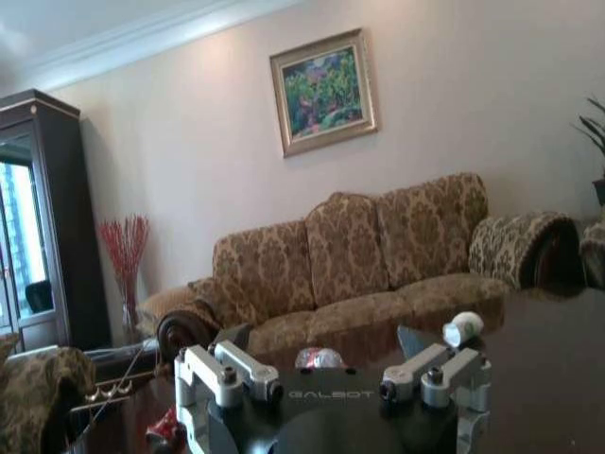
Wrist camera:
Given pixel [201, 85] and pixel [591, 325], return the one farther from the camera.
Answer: pixel [201, 85]
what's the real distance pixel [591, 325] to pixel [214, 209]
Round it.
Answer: 250 cm
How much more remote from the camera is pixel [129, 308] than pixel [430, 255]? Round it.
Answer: 46 cm
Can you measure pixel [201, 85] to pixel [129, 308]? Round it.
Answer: 158 cm
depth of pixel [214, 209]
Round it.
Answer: 272 cm
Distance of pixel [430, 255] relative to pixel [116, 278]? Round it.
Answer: 252 cm
